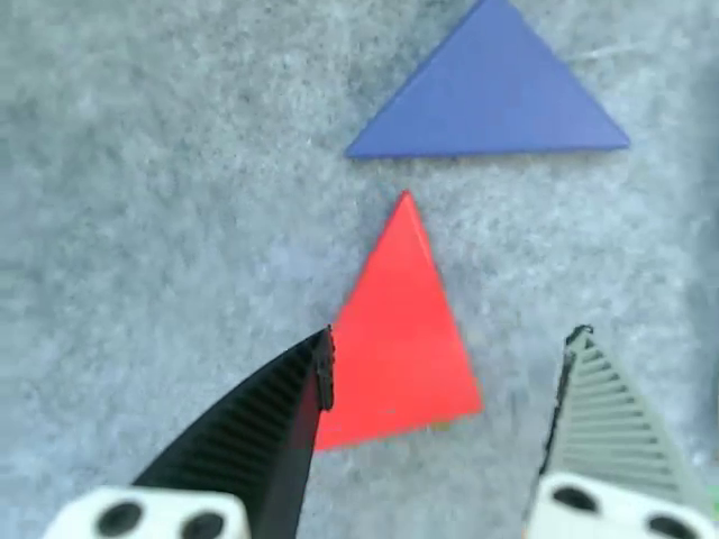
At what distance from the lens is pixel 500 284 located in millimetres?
139

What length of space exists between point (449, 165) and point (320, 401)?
66 millimetres

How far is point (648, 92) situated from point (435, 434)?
4.34 inches

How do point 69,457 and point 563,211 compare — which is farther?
point 69,457

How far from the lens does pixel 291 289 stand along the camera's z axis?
0.14 m

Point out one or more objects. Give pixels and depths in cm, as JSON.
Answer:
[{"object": "purple triangle", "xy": [494, 97], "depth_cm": 11.1}, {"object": "red triangle", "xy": [397, 337], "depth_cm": 14.3}]

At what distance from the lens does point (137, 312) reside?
14.8 cm

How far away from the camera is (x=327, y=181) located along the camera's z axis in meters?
0.13

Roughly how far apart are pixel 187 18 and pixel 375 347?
0.10m

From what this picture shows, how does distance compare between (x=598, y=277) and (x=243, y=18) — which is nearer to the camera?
(x=243, y=18)

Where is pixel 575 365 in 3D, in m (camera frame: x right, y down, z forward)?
(0.044, 0.019, 0.103)

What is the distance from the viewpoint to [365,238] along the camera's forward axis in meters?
0.14

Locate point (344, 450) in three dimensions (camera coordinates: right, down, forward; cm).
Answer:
(-0.5, 5.8, 16.4)

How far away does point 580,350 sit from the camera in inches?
4.27

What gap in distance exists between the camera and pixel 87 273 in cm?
14.4

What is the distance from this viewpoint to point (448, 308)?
0.457 feet

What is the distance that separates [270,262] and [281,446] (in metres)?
0.06

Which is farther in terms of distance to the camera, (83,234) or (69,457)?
(69,457)
